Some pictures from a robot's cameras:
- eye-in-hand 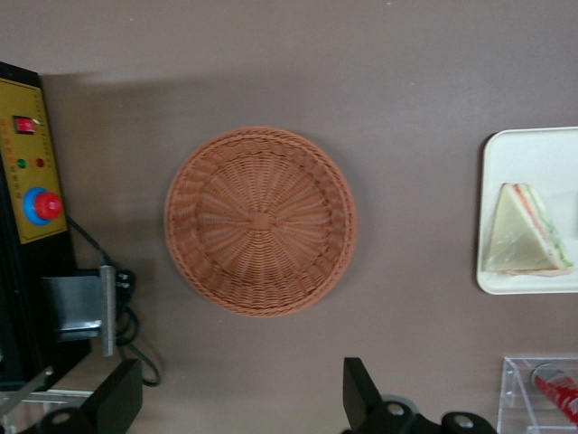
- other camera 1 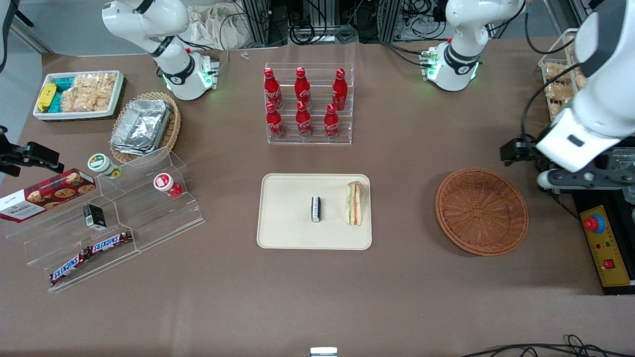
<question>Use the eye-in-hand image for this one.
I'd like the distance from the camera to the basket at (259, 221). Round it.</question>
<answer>The basket at (259, 221) sits 57 centimetres from the camera.</answer>
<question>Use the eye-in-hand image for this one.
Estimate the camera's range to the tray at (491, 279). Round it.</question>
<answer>The tray at (491, 279) appears at a camera distance of 57 centimetres.</answer>
